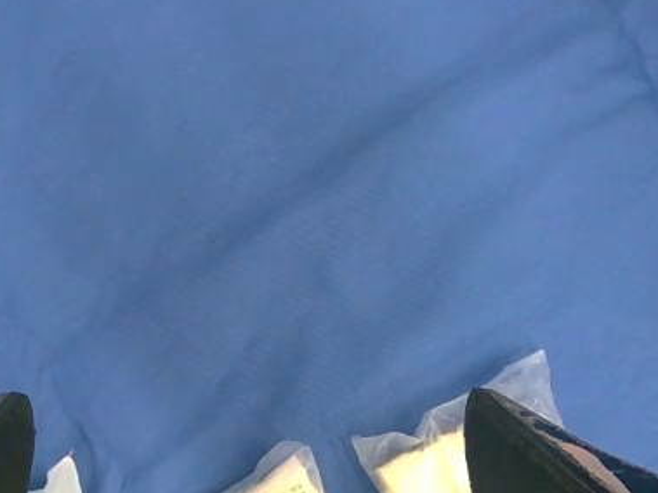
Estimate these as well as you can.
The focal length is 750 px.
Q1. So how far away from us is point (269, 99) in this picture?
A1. 34.5 cm.

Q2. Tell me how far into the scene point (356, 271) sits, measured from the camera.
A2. 34.2 cm.

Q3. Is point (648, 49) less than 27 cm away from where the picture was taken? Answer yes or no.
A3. No.

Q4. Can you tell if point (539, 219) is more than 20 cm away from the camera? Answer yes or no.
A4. Yes.

